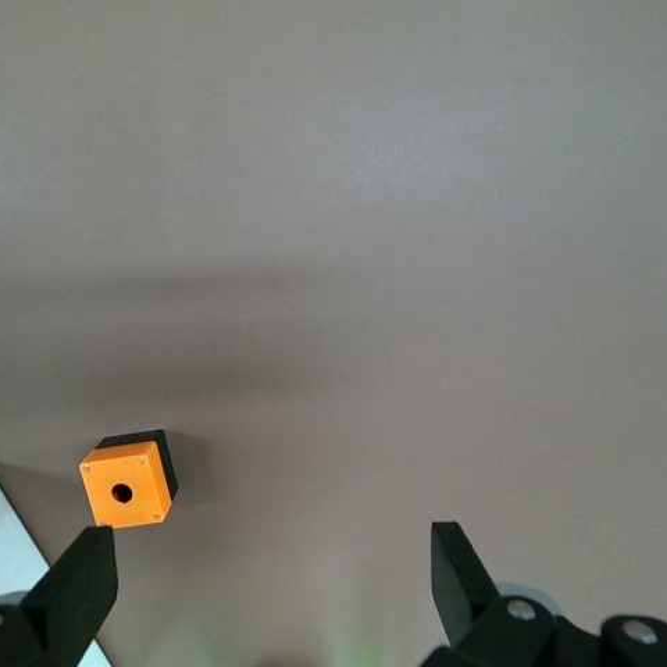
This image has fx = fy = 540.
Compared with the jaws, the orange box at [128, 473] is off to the left.
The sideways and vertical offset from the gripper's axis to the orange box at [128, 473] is 0.167 m left and 0.121 m down.
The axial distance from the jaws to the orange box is 0.364 m.
